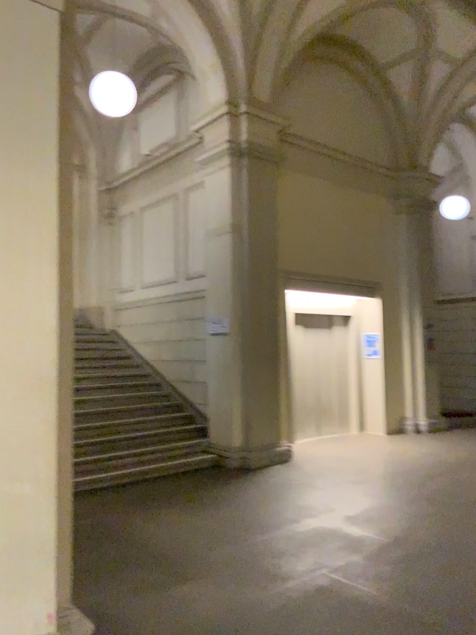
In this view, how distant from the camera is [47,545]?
7.60 ft

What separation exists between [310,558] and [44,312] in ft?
8.62

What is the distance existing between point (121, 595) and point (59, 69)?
296cm

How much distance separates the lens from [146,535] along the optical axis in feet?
13.8

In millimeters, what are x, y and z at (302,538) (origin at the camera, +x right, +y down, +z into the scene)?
(498, 1747, 4129)

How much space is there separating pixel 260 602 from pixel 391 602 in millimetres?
774

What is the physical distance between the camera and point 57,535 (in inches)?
92.4

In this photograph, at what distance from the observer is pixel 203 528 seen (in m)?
4.34

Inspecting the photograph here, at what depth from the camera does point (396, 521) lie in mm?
4508

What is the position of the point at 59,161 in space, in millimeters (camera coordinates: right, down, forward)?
(-834, -717, 2445)

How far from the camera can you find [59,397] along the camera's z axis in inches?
93.4

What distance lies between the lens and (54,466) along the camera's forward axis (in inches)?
91.9

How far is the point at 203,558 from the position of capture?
3756mm

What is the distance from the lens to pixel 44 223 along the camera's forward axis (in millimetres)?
2381

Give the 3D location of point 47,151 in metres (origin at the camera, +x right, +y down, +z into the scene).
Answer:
(-0.88, -0.75, 2.41)
